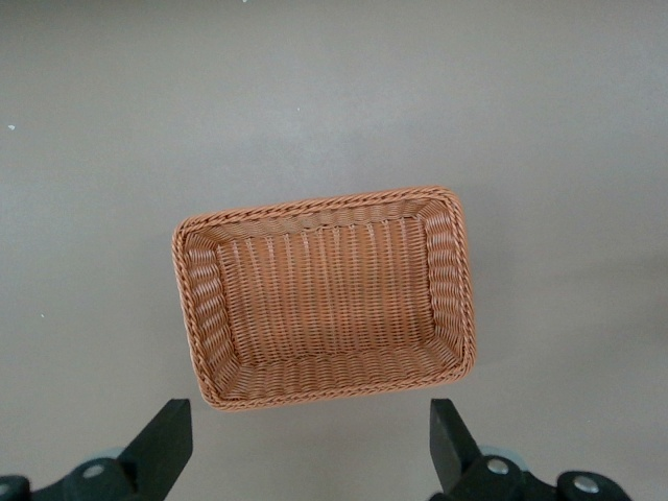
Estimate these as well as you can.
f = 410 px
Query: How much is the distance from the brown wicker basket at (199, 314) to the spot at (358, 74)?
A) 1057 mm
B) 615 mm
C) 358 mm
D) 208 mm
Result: C)
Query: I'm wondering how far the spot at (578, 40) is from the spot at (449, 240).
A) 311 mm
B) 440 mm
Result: A)
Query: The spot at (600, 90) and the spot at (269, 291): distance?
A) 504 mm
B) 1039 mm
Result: A)
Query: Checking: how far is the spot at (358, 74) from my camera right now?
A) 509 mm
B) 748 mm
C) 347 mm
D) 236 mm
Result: A)
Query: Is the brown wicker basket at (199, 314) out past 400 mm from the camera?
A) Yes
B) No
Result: A)
